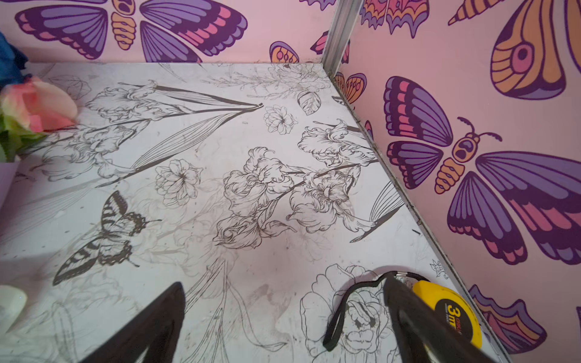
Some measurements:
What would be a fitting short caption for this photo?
Floral tabletop beside butterfly-patterned walls
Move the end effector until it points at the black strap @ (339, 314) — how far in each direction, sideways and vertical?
5.6 centimeters right and 11.6 centimeters down should do it.
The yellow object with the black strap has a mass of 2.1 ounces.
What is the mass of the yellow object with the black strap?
2.1 ounces
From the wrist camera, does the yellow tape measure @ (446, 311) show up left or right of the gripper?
Looks like right.
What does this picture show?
A gripper's dark jaws reach over a white surface printed with line-drawn flowers, with a yellow and black object with a strap on it and pink walls covered in purple and orange butterflies behind.
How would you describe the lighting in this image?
The scene is brightly lit, with a soft shine on parts of the white surface.
